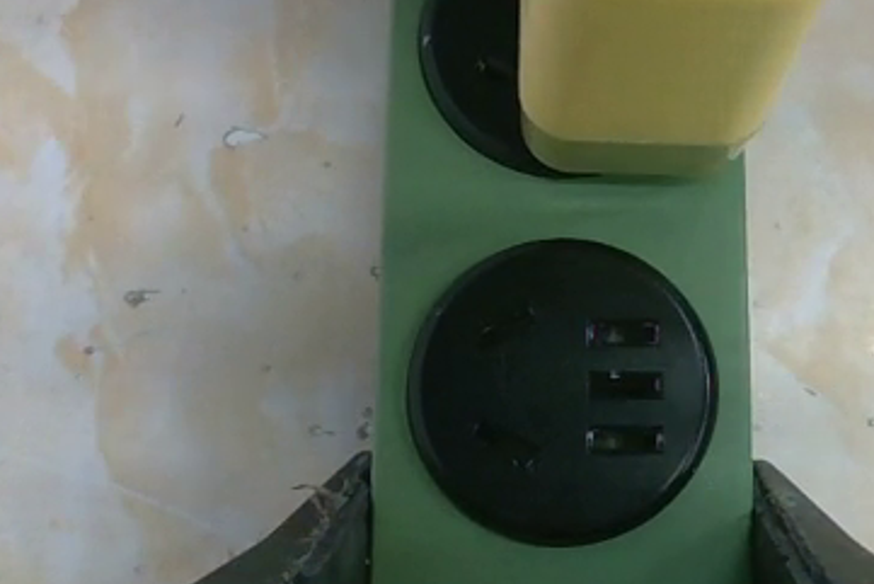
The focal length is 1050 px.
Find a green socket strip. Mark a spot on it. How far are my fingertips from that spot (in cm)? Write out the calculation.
Where the fingertips would meet: pixel (567, 489), depth ≈ 14.9 cm
Green socket strip: pixel (461, 577), depth ≈ 12.1 cm
Forward = object depth − fingertip depth = 12.1 − 14.9 = -2.8 cm
Right of the fingertips ≈ -1.2 cm
Down from the fingertips ≈ 0.7 cm
Straight-line distance = √(forward² + right² + down²) = √((-2.8)² + (-1.2)² + 0.7²) = 3.1 cm
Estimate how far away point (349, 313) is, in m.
0.162
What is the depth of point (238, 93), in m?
0.169
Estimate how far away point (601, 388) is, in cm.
12.4
